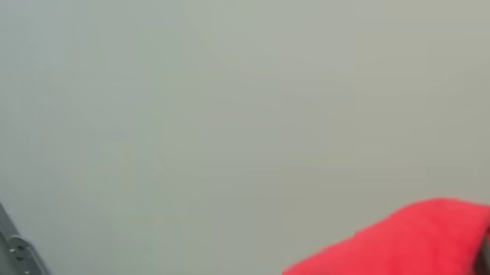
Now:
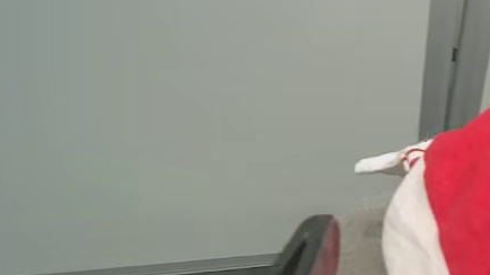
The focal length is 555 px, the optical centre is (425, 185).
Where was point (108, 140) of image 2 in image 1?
[444, 171]
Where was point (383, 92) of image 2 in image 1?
out of view
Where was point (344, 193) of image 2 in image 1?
out of view
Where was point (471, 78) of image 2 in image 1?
out of view
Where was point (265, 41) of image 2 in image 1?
out of view
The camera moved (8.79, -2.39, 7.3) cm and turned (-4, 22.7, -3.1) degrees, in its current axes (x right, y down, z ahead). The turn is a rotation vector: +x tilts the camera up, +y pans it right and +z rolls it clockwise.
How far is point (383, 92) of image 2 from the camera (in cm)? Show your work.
Match in image 1: out of view, so can't triangulate
Depth ≈ 63.1 cm
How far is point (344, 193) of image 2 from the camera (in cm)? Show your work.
Match in image 1: out of view, so can't triangulate
Depth ≈ 69.4 cm
